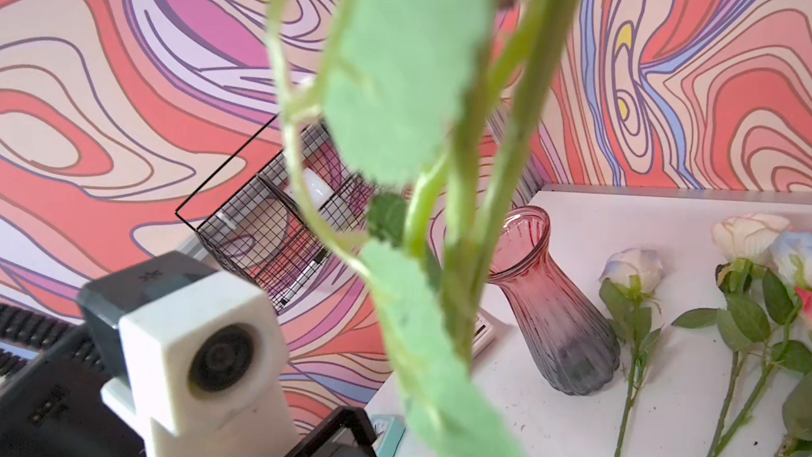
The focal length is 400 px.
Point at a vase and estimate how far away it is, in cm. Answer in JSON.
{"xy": [568, 335], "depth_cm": 45.3}
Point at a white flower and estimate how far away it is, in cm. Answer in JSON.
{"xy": [741, 235], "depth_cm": 46.0}
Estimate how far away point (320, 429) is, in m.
0.170
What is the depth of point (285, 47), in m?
0.630
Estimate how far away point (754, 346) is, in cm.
41.9
